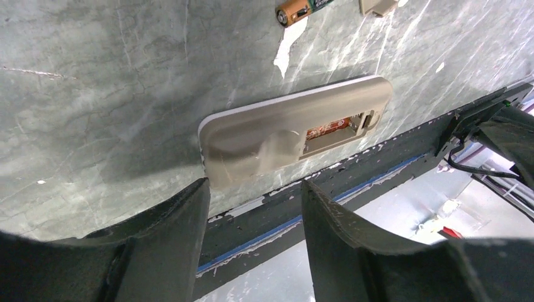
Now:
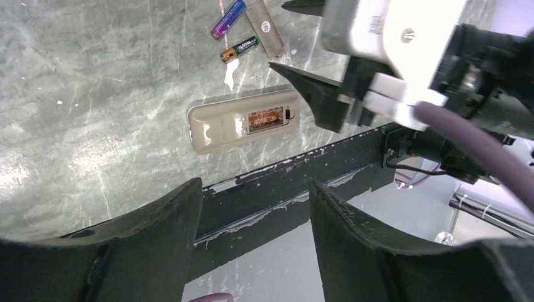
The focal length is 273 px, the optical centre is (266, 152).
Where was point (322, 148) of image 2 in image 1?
[381, 144]
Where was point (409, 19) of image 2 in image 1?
out of view
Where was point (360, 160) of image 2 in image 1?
[416, 151]
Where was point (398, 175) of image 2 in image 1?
[444, 160]
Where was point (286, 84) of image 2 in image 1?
[371, 61]
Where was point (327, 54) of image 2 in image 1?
[448, 6]
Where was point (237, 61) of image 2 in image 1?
[304, 21]
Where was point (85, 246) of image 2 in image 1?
on the gripper
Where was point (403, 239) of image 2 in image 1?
on the gripper
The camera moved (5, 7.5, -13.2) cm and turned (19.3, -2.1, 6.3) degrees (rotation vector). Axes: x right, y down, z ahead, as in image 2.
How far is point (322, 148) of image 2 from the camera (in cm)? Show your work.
Match in image 1: (381, 144)
Lens distortion: small
Corrected for the turn = (381, 144) rotated by (-19.3, 2.1, -6.3) degrees = (402, 225)
Disparity in x = 402 - 322 = 80 px
Pixels from centre = 402 - 266 = 136 px
Depth = (focal length * move right - pixels from centre * move ahead) / disparity = (273 * 5 - 136 * (-13.2)) / 80 = (1365 - (-1795.2)) / 80 = 3160.2 / 80 = 39.5 cm
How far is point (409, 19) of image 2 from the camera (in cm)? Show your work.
Match in image 1: out of view, so can't triangulate
Depth ~ 9.4 cm
